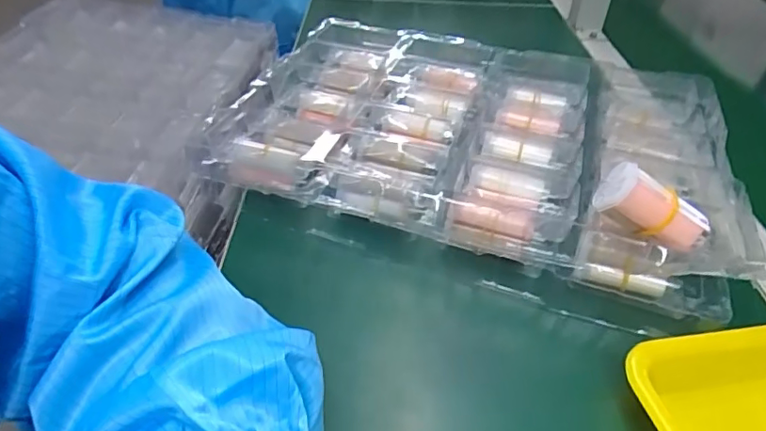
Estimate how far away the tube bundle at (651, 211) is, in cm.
34.7
